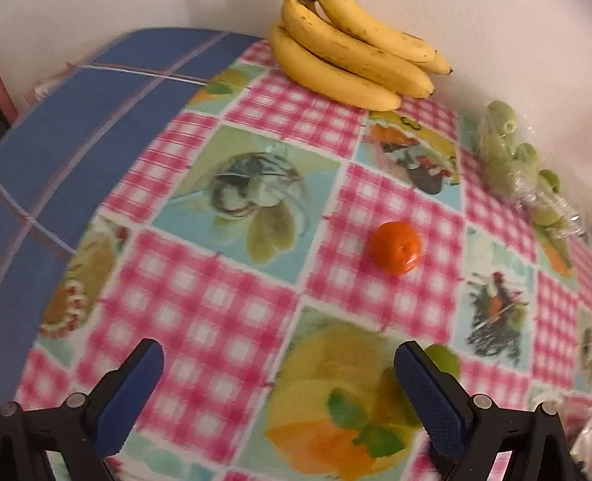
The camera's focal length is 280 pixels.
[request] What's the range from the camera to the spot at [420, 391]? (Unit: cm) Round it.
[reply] The spot at [420, 391] sits about 8 centimetres away.
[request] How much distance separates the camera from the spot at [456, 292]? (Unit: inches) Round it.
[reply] Roughly 8 inches.
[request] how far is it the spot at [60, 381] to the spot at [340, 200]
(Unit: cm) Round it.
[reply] About 26 centimetres apart.
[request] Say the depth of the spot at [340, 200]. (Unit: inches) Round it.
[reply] Its depth is about 9 inches.
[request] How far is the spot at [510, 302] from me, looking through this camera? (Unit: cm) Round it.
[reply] It's about 20 centimetres away.
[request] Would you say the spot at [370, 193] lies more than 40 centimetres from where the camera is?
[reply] no
